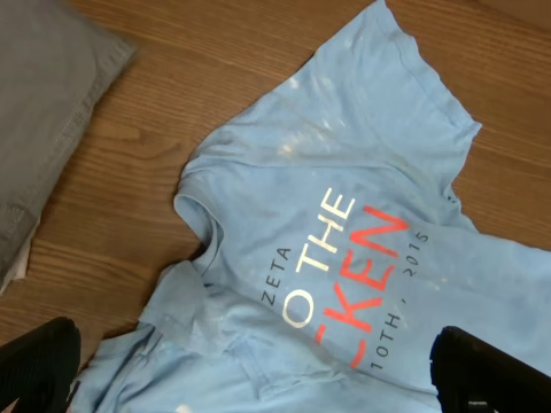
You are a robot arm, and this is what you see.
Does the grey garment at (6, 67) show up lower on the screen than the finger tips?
no
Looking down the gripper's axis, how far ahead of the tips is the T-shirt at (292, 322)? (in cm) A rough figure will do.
22cm
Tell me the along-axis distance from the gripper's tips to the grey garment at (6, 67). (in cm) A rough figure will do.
22cm
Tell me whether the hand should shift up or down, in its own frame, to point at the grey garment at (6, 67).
up
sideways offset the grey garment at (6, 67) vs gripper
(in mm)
184mm to the left
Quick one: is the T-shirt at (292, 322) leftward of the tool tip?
no
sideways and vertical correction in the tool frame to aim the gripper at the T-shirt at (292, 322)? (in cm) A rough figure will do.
3cm to the right, 20cm down
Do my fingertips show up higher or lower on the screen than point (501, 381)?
higher
